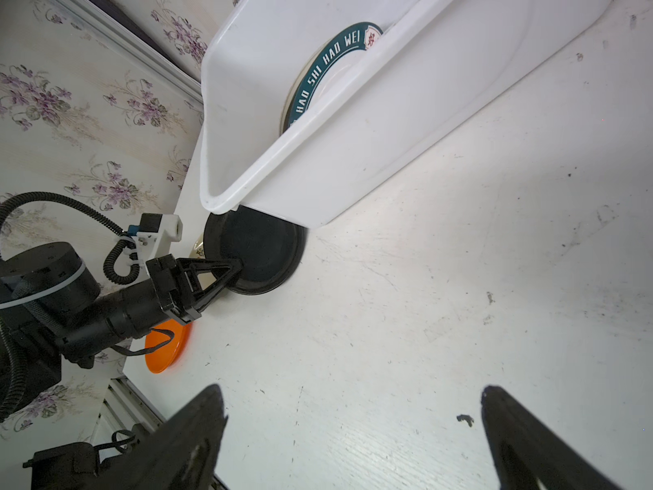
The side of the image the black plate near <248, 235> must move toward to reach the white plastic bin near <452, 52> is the right.
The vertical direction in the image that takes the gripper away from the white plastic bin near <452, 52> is down.
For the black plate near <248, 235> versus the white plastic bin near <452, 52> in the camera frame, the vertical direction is down.
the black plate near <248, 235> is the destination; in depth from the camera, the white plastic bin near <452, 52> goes farther
